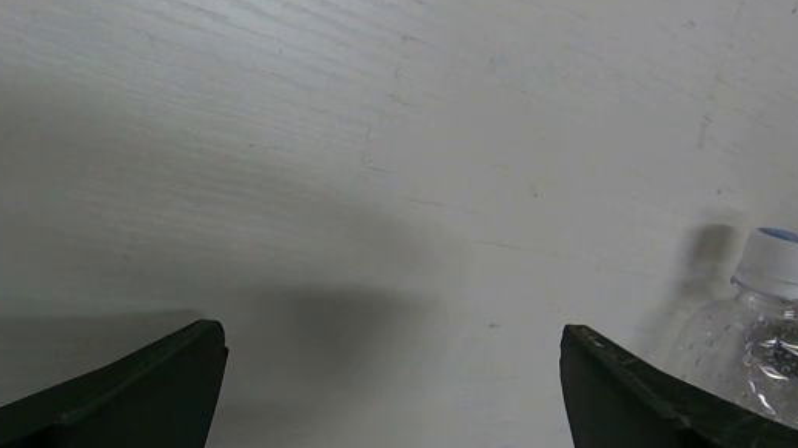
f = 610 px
<question>Which direction and how far sideways to align the fingertips with the bottle at <752, 348>? Give it in millimetres.</question>
<answer>right 139 mm</answer>
<question>In this picture, how far from the camera is the bottle at <752, 348>? Give it in millimetres.</question>
<answer>236 mm</answer>
